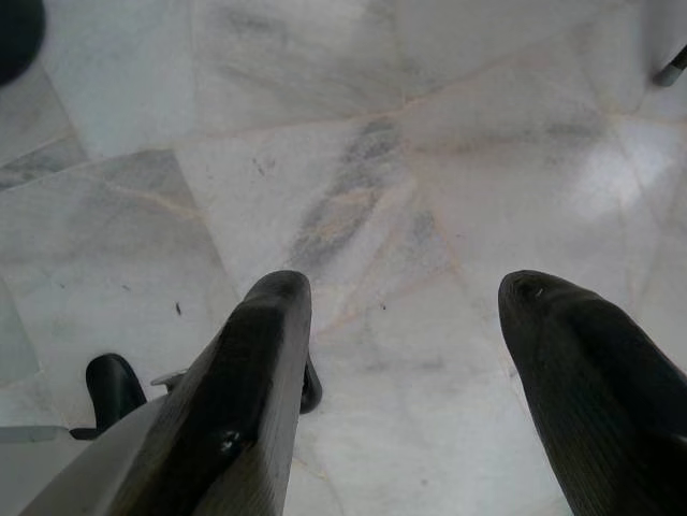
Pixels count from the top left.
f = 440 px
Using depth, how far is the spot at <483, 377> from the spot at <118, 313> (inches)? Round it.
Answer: Approximately 22 inches
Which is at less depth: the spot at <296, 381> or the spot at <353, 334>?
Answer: The spot at <296, 381>
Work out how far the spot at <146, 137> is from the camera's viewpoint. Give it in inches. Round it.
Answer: Approximately 26 inches
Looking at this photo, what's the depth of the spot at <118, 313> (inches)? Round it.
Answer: Approximately 26 inches
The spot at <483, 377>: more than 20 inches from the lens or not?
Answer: Yep
